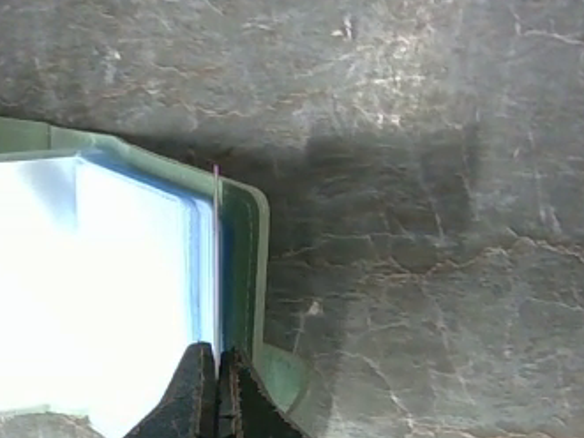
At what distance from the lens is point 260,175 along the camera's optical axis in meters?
0.194

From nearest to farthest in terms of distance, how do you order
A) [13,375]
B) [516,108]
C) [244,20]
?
[516,108]
[244,20]
[13,375]

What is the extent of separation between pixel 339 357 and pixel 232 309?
45 mm

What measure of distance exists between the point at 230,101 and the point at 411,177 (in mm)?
54

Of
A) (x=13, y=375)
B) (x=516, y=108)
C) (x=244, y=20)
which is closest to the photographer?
(x=516, y=108)

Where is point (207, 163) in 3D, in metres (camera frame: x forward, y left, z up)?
(0.201, 0.025, 0.016)

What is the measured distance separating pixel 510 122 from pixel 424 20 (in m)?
0.031

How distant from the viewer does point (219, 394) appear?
0.114 m

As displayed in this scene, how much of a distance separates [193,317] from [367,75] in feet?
0.239

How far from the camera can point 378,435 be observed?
0.644ft

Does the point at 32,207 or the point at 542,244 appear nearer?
the point at 542,244

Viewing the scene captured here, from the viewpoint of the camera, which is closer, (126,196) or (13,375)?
(126,196)

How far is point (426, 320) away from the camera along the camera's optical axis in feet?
0.598

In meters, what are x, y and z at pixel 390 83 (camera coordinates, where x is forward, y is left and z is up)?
(0.173, -0.023, 0.032)

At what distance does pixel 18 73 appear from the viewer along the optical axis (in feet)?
0.741

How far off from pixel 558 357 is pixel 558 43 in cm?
7.2

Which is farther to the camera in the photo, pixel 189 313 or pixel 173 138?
pixel 173 138

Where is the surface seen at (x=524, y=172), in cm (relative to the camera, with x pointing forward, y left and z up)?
(16.4, -5.2, 1.0)

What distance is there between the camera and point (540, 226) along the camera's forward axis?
6.48 inches

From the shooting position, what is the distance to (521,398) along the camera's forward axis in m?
0.176

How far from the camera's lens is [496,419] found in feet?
0.589

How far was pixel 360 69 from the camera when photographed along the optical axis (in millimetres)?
175

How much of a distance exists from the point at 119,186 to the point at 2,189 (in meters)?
0.043
